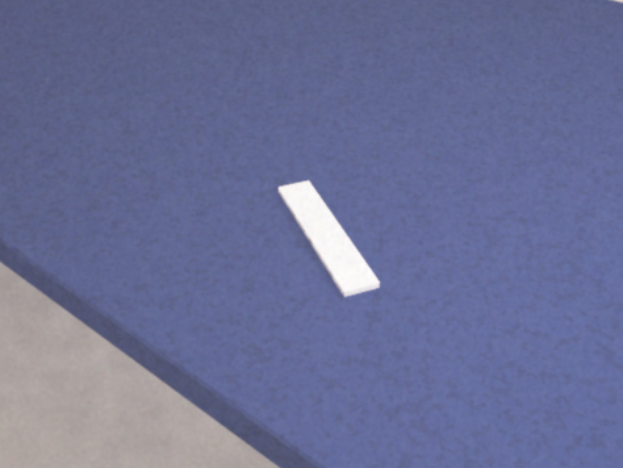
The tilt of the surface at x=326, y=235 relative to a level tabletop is 0°.
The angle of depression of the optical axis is 36°.
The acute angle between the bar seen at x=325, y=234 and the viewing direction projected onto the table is 20°.
